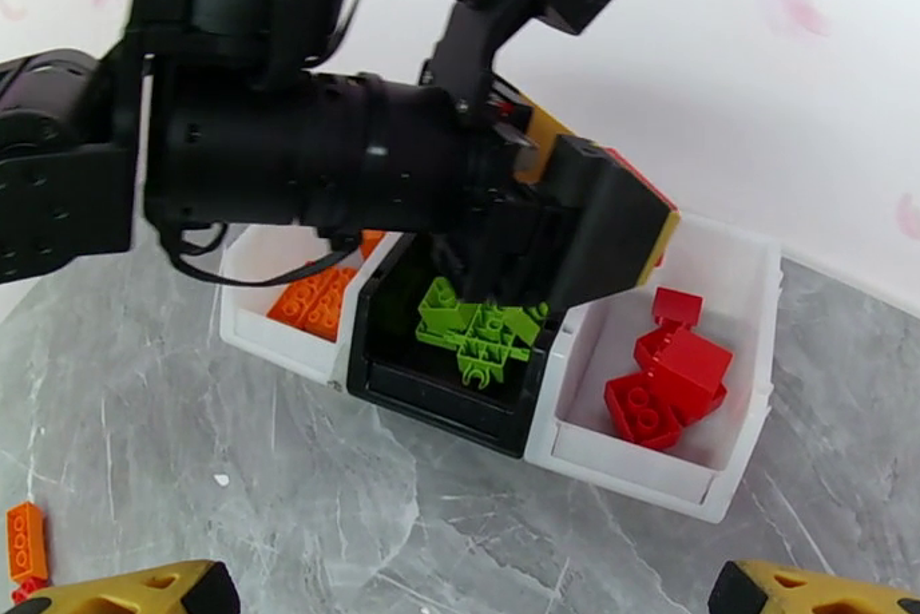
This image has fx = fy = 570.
If the orange brick near (x=22, y=518) slid a bit rightward in the camera's view, would the room between it and the gripper become larger or smaller?
=> Smaller
If the photo were flipped vertically, which side would the white container near (x=716, y=261) be on, left or right?
=> Right
